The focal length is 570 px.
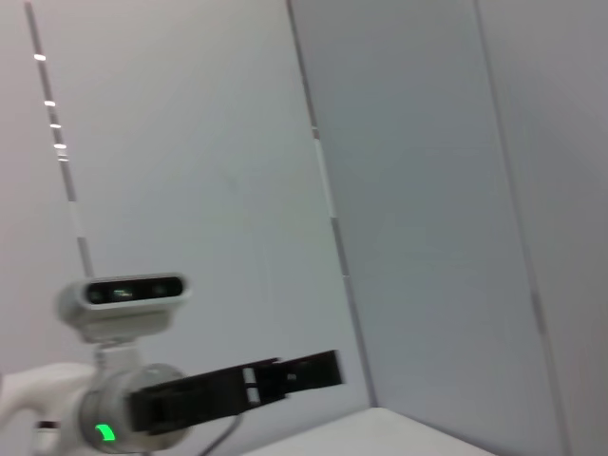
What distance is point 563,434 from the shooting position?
63.6 cm

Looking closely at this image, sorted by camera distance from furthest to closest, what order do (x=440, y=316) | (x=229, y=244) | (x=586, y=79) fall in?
(x=229, y=244)
(x=440, y=316)
(x=586, y=79)

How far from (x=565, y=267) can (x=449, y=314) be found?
0.206 meters

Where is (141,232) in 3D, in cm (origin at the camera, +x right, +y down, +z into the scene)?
(-25.0, 0.4, 85.3)

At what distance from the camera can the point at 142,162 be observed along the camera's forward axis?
86.0 cm

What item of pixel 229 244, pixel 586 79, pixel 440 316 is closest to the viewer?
pixel 586 79

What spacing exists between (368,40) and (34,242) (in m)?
0.538

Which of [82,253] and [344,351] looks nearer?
[82,253]

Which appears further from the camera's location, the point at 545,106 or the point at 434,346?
the point at 434,346

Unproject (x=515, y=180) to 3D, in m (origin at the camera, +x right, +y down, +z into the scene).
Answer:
(0.222, -0.052, 0.627)

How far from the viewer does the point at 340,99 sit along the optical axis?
0.900 metres

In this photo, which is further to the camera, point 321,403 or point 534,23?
point 321,403

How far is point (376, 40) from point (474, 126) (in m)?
0.214

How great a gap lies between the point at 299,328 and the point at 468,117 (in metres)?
0.452

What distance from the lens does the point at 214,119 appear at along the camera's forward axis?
2.986ft

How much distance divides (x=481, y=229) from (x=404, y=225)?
14.9cm

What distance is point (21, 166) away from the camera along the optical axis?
2.598ft

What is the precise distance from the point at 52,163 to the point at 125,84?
0.158 metres

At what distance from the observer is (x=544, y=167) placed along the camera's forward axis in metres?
0.589

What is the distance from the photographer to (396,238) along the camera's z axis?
0.839 meters

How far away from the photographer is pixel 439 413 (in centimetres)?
83.0

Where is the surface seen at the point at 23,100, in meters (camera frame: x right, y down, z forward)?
(-0.394, -0.177, 0.798)

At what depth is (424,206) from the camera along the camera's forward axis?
0.770 metres
